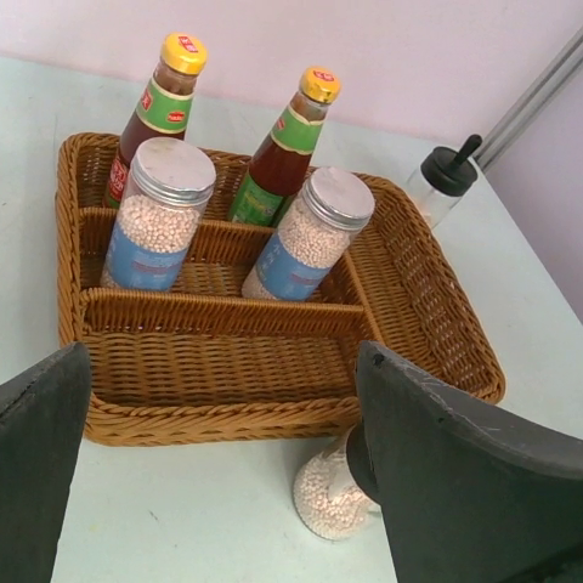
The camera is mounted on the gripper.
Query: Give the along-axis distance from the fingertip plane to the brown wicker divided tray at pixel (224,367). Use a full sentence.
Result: Moving straight along its axis, the tool tip reaches the level of the brown wicker divided tray at pixel (224,367) after 15.8 centimeters.
